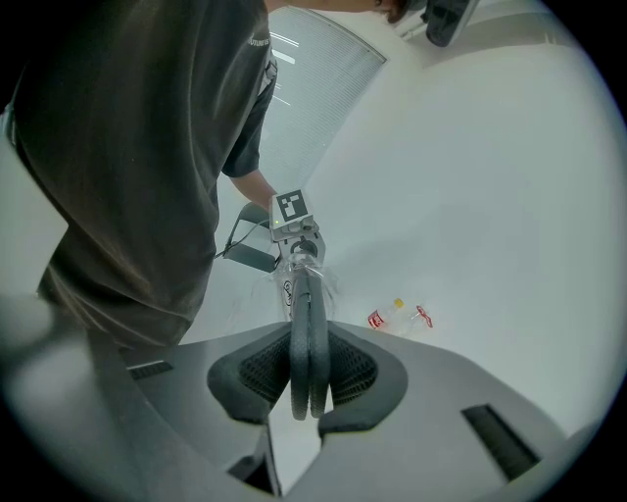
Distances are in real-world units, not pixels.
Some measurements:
Going straight from the spot at (382,340) to the spot at (237,200) covers 133.1 cm.
In this image, the depth of the spot at (322,188) is roughly 101.5 cm.
The spot at (393,120) has a depth from the camera of 61.2 cm.
